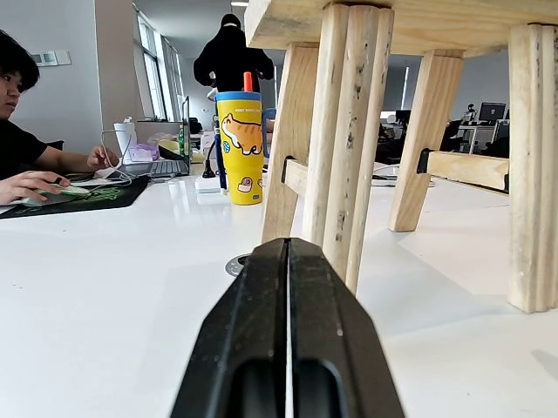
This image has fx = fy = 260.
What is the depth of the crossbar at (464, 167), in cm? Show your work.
Real size ≈ 2.5 cm
Edge pixels: (462, 182), (467, 155)
Apparent size = √((467 − 462)² + (182 − 155)²) = 27 px
Depth = focal length × real size / apparent size = 260 × 2.5 / 27 = 24.1 cm
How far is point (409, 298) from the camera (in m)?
0.235
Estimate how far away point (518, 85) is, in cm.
18.8
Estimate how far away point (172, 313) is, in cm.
22.5
